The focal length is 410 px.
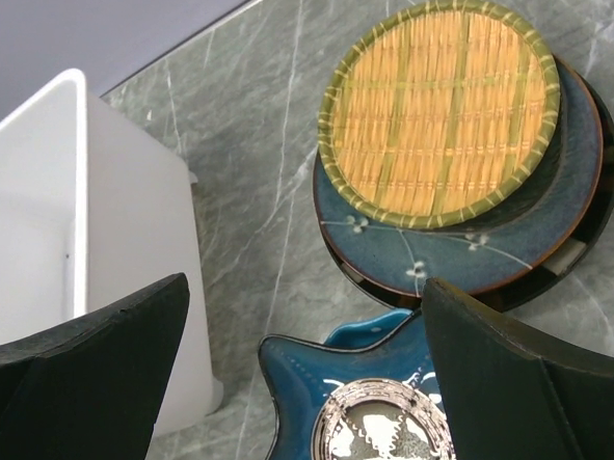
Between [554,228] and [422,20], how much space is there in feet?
0.623

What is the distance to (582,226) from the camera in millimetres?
254

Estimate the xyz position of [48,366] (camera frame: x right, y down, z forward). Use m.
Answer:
(-0.047, 0.025, 0.074)

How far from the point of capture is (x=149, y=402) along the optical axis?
117 millimetres

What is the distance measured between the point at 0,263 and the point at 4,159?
0.127 metres

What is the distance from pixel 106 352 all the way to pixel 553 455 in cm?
9.2

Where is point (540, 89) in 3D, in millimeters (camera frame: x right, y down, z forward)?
(159, -95, 273)

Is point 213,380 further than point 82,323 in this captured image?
Yes

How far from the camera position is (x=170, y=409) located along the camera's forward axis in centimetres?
34.0

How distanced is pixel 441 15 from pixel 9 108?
71.1 cm

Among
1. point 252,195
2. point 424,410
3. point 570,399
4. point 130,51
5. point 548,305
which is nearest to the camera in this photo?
point 570,399

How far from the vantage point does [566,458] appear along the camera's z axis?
2.49 inches

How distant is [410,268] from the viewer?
0.306 meters

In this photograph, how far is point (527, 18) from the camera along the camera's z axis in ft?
1.163

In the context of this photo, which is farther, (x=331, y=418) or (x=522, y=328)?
(x=331, y=418)

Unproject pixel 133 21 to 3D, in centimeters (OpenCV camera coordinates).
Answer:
(-24.1, -29.1, 57.2)

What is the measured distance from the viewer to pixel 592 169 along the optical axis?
0.253 m

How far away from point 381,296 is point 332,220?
0.247ft

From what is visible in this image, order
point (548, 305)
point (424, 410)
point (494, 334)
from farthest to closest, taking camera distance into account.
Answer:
point (548, 305) → point (424, 410) → point (494, 334)

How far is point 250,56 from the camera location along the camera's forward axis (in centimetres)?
52.1

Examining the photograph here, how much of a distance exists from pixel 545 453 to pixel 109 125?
0.402 metres

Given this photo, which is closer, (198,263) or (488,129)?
(488,129)

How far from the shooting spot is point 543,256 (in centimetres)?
25.5
